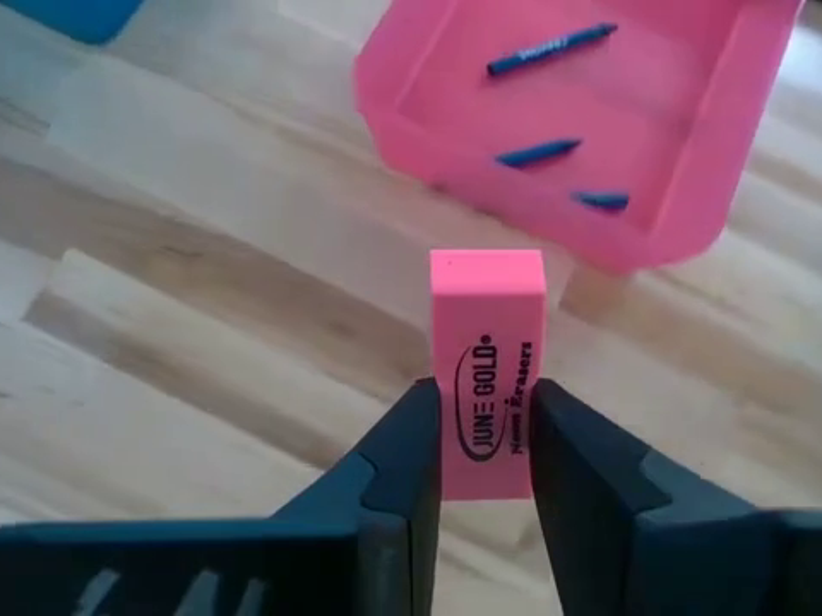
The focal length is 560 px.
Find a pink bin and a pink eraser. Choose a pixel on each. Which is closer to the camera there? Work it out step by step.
Pink bin: at (656, 93), depth ≈ 34.4 cm
Pink eraser: at (488, 288), depth ≈ 9.6 cm
Comparison: 9.6 < 34.4
Closer to the camera: pink eraser
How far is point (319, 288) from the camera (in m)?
0.302
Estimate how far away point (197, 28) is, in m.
0.329
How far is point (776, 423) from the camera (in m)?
0.308
